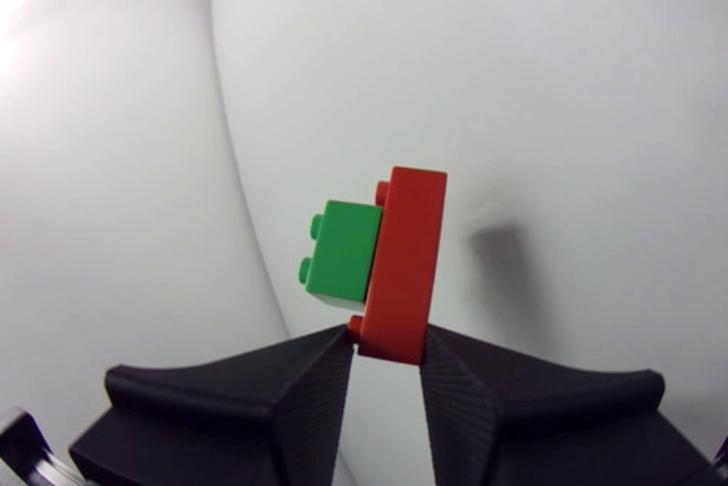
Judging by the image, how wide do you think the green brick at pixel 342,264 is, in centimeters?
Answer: 2.1cm
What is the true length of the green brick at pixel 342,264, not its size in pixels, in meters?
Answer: 0.033m
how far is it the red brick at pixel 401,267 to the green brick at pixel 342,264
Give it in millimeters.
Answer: 20mm
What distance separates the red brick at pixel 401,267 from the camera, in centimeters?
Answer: 11.1cm
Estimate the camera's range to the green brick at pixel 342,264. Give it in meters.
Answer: 0.113m
